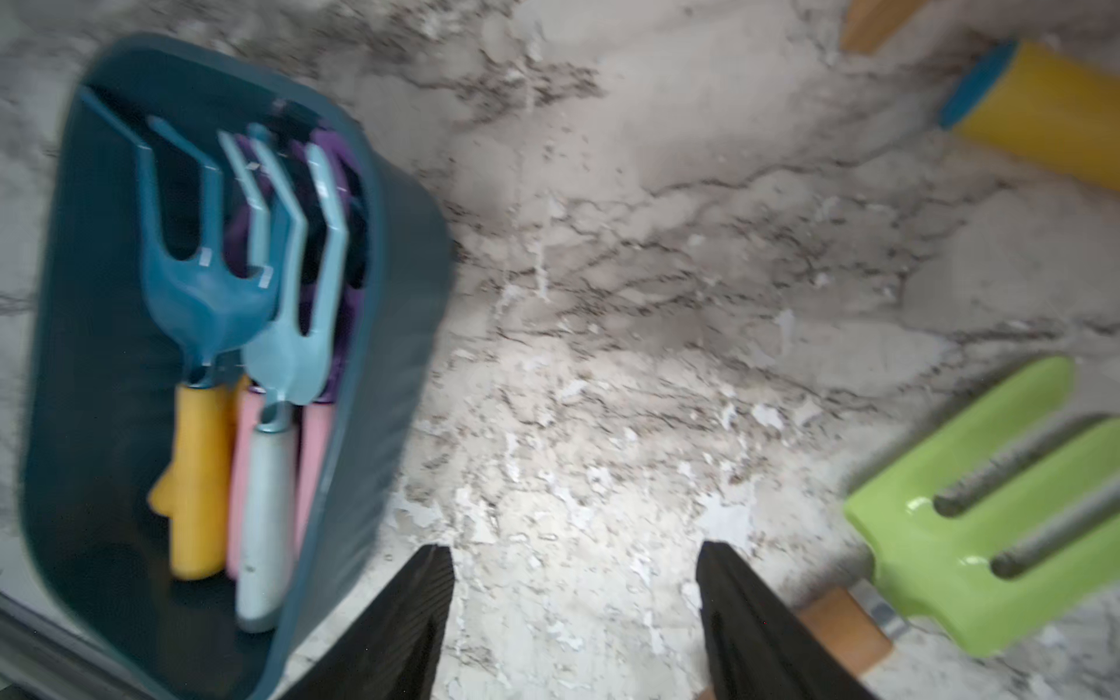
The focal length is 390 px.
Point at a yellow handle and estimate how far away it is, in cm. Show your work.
Location: (188, 494)
Edges: (183, 579), (195, 388)
Span in pixels = √((195 − 183)² + (579 − 388)²) = 191 px
True span ≈ 8.7 cm
Distance from the camera = focal length × true span ÷ span in pixels = 390 × 8.7 ÷ 191 = 17.8 cm
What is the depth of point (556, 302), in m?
0.180
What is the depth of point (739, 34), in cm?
15.3
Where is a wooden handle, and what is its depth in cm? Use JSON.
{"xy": [834, 618], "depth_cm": 14.6}
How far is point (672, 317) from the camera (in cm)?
16.7
